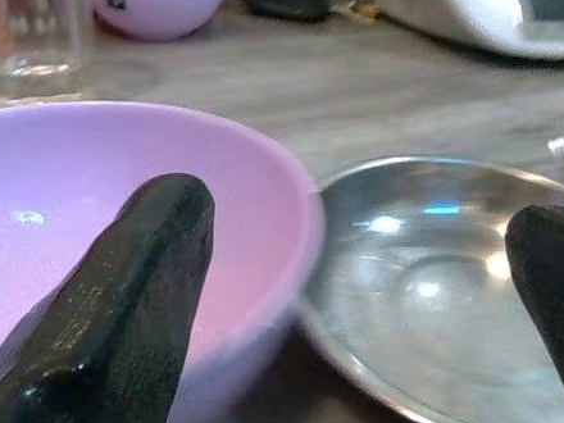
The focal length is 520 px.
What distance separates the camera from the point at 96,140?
0.198 metres

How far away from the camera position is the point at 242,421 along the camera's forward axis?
0.163 meters

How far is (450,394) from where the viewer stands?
6.57 inches

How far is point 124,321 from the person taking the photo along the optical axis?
0.209ft

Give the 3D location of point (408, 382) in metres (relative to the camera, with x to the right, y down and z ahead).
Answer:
(0.041, 0.055, 0.168)

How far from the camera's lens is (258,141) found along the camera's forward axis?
186 millimetres

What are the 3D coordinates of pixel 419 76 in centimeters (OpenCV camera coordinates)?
(12.5, -12.3, 45.5)

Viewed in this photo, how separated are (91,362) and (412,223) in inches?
7.37

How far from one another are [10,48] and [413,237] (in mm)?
248

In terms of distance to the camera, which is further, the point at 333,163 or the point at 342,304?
the point at 333,163

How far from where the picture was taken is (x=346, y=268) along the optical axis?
0.200 metres

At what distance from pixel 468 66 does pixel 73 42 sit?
1.172ft

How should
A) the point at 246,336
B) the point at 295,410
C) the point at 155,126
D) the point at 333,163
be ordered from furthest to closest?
the point at 333,163 → the point at 155,126 → the point at 295,410 → the point at 246,336

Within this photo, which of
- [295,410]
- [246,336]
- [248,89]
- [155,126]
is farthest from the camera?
[248,89]

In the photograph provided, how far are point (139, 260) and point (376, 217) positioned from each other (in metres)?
0.164

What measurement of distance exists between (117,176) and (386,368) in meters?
0.118

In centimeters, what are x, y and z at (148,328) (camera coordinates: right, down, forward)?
(-1.7, 1.5, 7.0)

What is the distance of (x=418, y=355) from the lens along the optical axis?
0.597 ft

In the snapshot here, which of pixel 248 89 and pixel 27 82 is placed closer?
pixel 27 82

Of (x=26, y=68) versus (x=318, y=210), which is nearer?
(x=318, y=210)

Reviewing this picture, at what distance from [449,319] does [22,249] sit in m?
0.156

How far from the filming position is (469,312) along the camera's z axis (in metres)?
0.203

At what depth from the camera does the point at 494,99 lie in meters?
0.414
